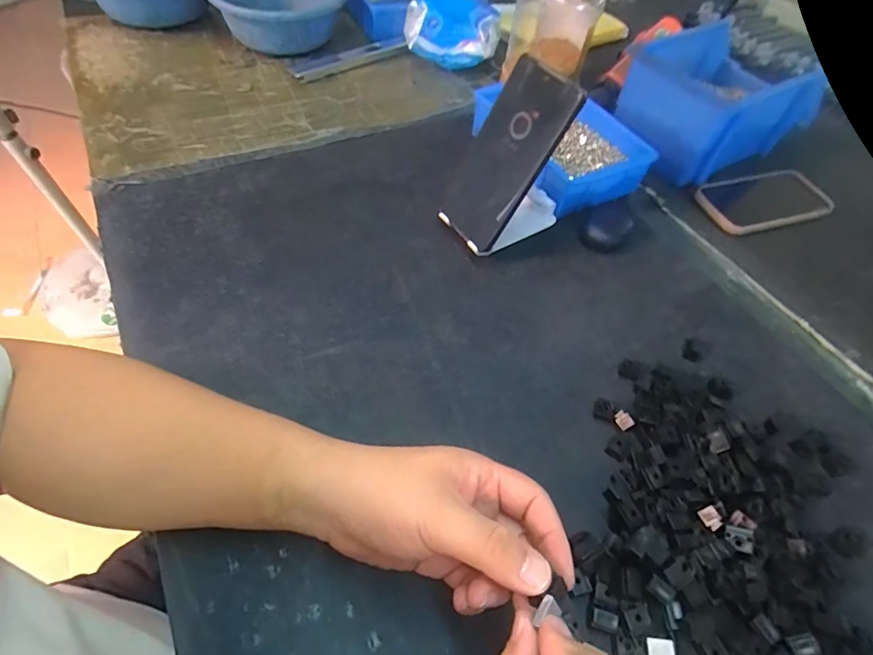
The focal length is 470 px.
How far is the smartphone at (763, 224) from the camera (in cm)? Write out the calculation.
Opposite edges: (705, 213), (823, 191)
Actual span parallel to the image plane ≈ 14.8 cm
Span in pixels = √((823 - 705)² + (213 - 191)²) = 120 px
Depth = focal length × actual span / span in pixels = 470 × 14.8 / 120 = 58.0 cm
